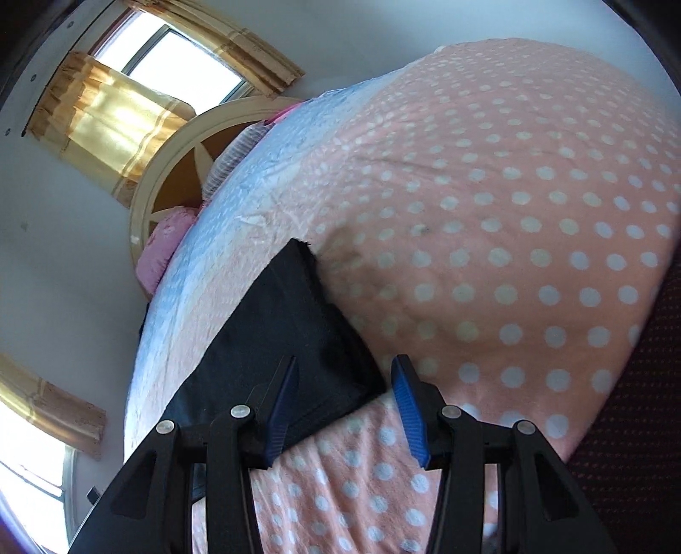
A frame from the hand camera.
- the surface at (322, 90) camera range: 147 centimetres
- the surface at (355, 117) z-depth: 33 centimetres
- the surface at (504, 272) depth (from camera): 10 centimetres
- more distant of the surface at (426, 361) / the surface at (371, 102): the surface at (371, 102)
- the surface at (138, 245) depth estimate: 155 centimetres
